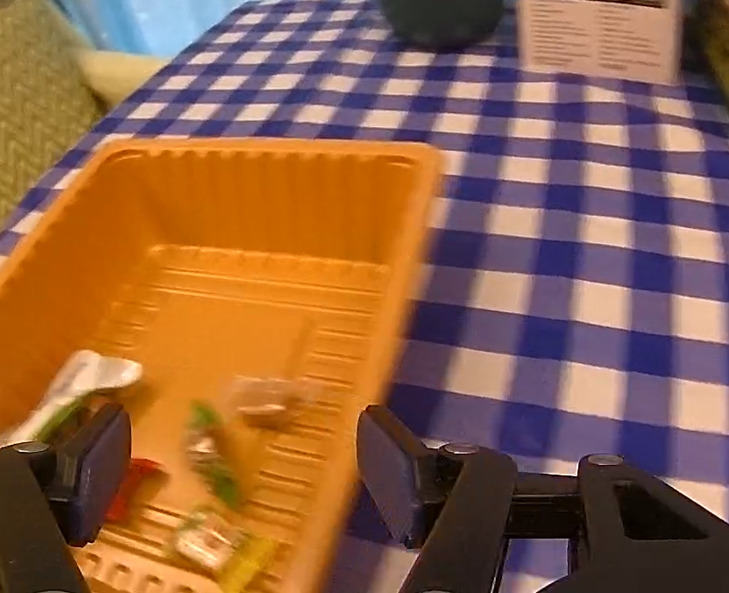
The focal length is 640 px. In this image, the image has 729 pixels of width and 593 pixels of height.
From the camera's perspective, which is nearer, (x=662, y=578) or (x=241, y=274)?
(x=662, y=578)

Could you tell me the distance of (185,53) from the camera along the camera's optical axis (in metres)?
0.647

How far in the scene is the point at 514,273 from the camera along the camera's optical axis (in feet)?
1.166

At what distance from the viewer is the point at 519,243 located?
37.2 cm

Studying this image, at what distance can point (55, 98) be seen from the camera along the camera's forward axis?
1.099 meters

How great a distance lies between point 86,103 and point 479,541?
1.272m

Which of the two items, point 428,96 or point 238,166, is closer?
point 238,166

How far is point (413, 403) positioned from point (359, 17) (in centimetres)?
48.3

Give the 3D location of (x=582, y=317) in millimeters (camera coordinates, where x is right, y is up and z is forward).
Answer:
(114, -12, 329)

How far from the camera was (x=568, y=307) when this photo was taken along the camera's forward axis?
0.334 m

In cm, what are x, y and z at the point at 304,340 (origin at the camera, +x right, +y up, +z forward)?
(-3.1, -2.3, 34.0)

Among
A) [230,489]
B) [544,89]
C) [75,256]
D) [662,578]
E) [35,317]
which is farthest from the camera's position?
[544,89]

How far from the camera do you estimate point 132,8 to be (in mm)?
1192

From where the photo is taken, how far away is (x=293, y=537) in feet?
0.856

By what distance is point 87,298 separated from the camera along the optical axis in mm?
356

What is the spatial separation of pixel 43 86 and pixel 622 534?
49.59 inches

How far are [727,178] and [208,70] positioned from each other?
18.57 inches
